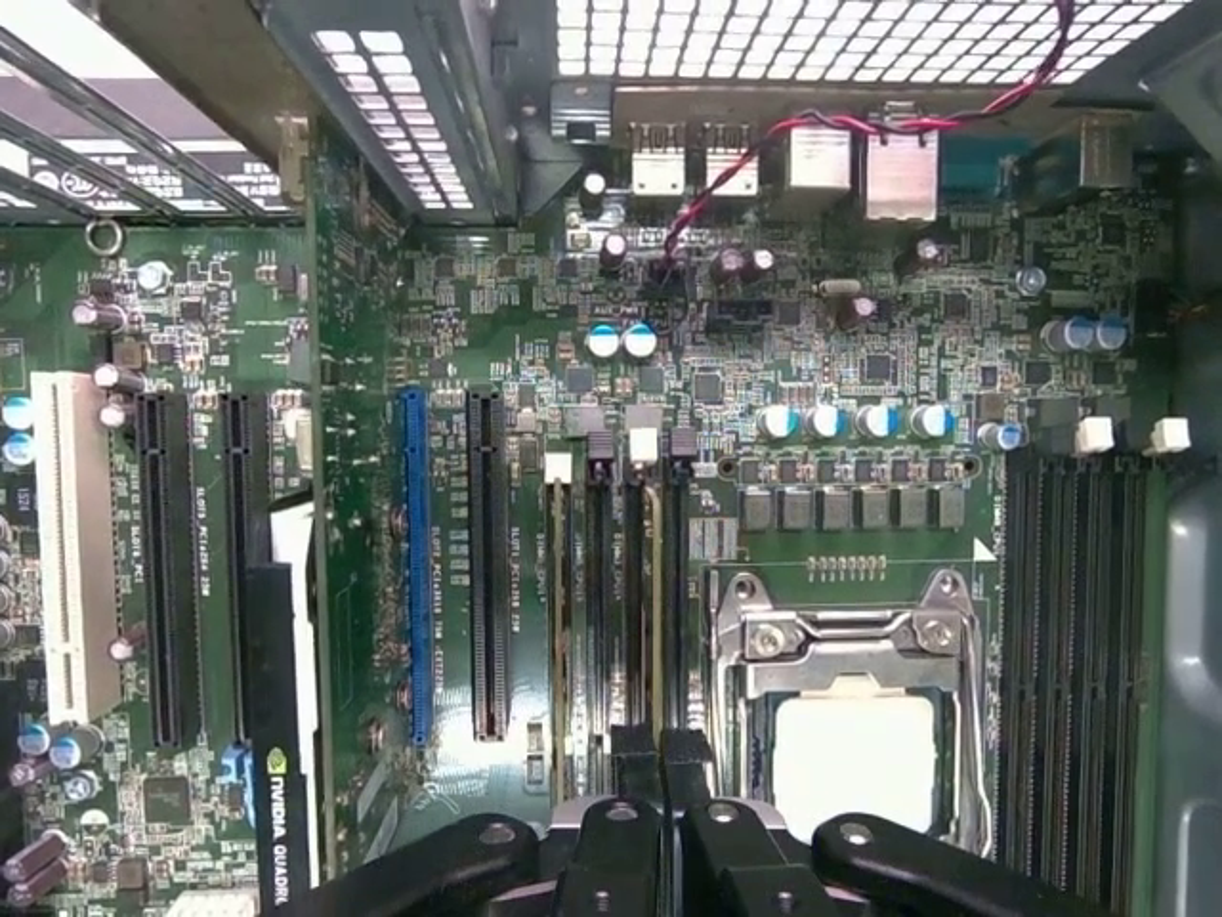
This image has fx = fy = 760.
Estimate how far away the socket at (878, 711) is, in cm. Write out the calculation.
Real size ~ 6.6 cm
Endpoints: (737, 711), (982, 711)
Apparent size = 982 - 737 = 245 px
Distance = focal length * real size / apparent size = 760 * 6.6 / 245 = 20.5 cm
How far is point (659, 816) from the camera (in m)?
0.107
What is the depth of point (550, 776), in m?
0.202
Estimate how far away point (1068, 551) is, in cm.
20.2
